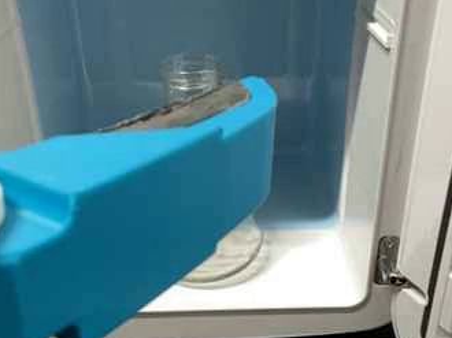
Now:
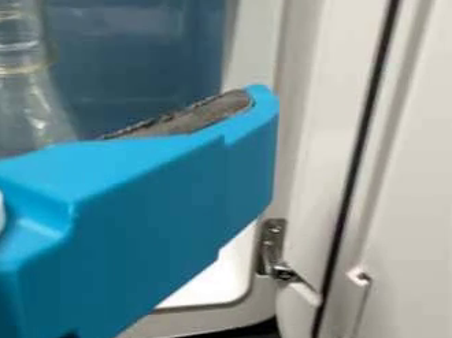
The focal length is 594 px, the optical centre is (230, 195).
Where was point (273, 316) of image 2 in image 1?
[390, 319]
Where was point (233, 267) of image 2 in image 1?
[352, 278]
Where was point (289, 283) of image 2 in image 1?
[402, 288]
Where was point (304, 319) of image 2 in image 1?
[415, 318]
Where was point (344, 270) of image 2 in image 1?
[446, 273]
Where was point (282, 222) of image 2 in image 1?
[395, 239]
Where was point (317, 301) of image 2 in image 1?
[425, 301]
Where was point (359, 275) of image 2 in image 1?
out of view
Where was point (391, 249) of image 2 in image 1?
out of view
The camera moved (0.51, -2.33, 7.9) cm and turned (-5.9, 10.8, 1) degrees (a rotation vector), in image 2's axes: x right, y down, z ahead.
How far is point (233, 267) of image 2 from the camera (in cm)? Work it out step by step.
Same point in image 1: (352, 278)
Lens distortion: small
Without the rotation = (352, 278) rotated by (5.9, -10.8, -1) degrees = (239, 214)
Disparity in y = 214 - 267 = -53 px
Pixels from centre = 214 - 195 = 19 px
Depth = (focal length * move down - pixels from centre * move ahead) / disparity = (594 * (-2.33) - 19 * 7.9) / (-53) = (-1384.02 - 150.1) / (-53) = -1534.12 / (-53) = 28.9 cm
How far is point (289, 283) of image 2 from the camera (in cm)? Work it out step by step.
Same point in image 1: (402, 288)
Lens distortion: small
Without the rotation = (402, 288) rotated by (5.9, -10.8, -1) degrees = (285, 222)
Disparity in y = 222 - 283 = -61 px
Pixels from centre = 222 - 195 = 27 px
Depth = (focal length * move down - pixels from centre * move ahead) / disparity = (594 * (-2.33) - 27 * 7.9) / (-61) = (-1384.02 - 213.3) / (-61) = -1597.32 / (-61) = 26.2 cm
